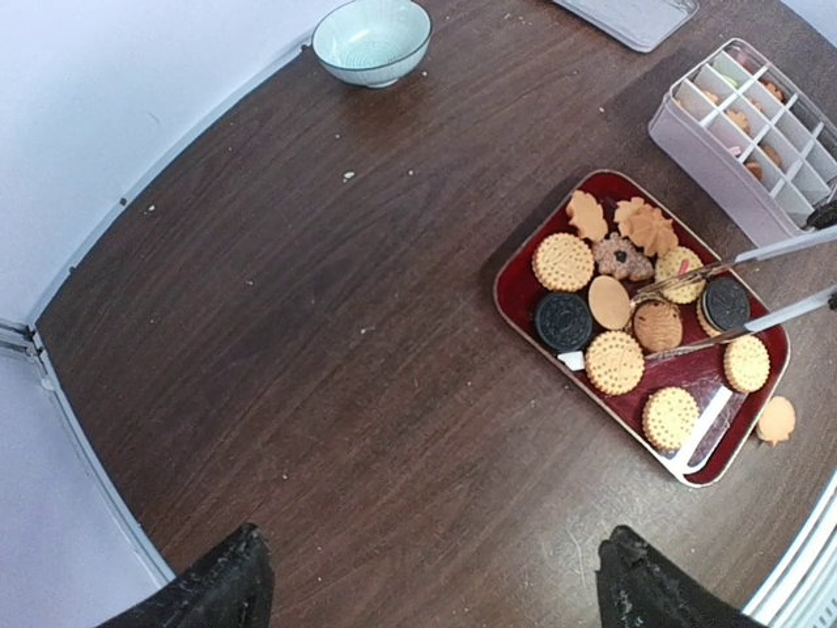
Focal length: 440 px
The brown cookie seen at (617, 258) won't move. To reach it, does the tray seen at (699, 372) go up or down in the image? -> up
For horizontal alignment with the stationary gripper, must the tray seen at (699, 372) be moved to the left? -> yes
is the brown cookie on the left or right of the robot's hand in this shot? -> right
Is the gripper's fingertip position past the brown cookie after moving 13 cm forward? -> no
